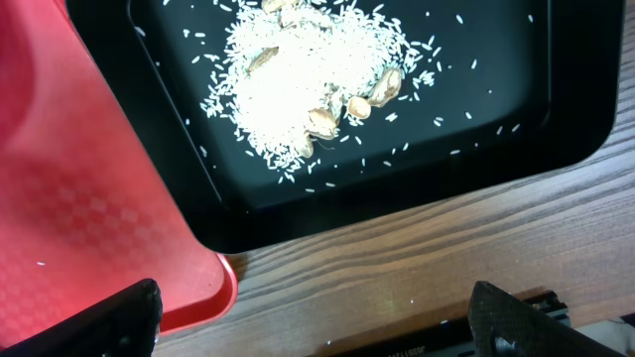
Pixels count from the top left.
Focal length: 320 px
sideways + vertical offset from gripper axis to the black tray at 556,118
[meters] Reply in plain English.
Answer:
Move 0.162 m to the right and 0.018 m up to align with the black tray at 556,118.
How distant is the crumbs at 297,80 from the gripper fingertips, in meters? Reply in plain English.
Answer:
It measures 0.146 m.
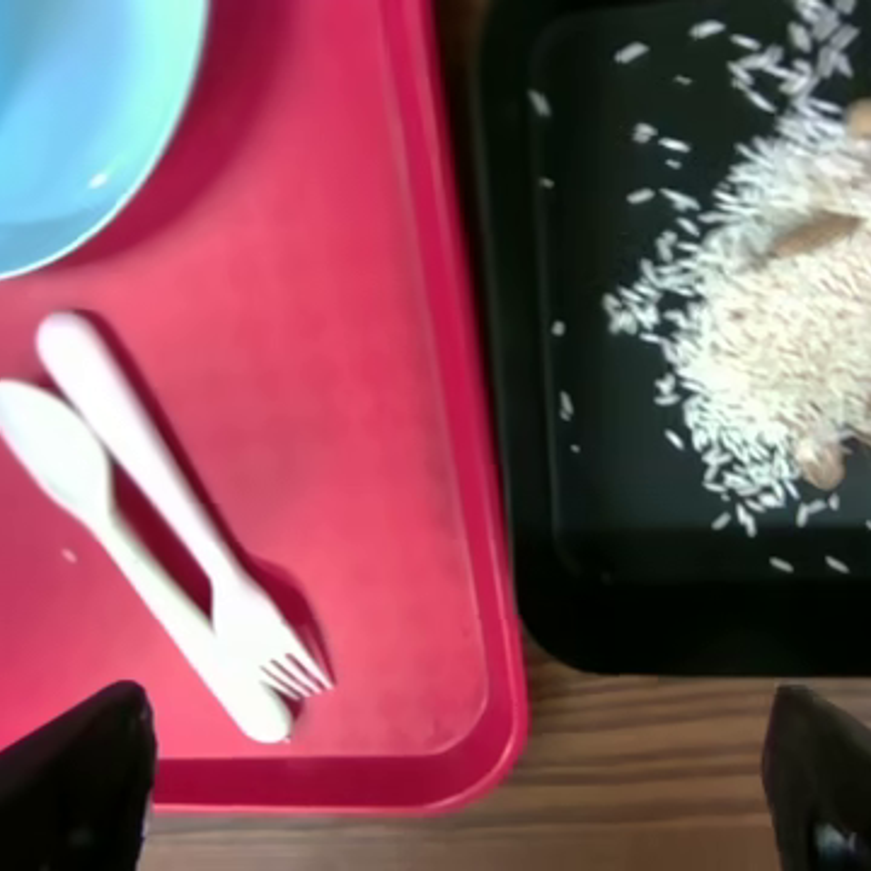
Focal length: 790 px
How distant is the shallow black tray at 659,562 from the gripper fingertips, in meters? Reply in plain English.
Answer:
It measures 0.167 m.
